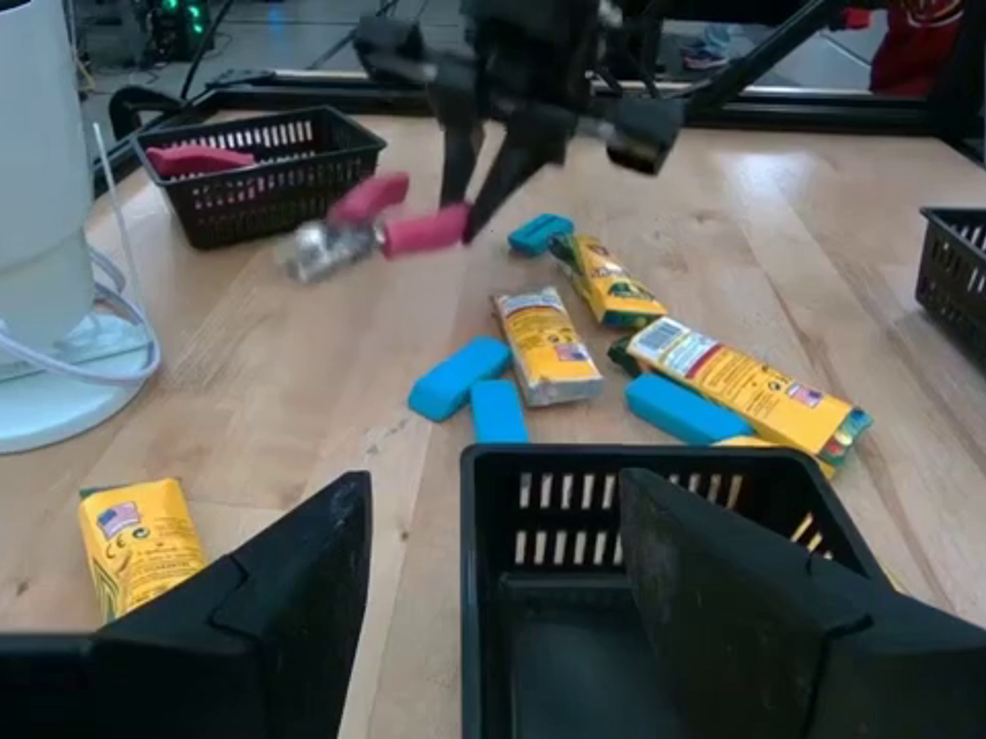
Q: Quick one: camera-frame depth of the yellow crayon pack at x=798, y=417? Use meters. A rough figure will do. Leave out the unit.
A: 0.29
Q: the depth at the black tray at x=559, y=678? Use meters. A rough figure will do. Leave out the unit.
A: 0.22
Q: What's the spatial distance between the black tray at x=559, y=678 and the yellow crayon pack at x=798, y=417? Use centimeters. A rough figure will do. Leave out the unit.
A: 16
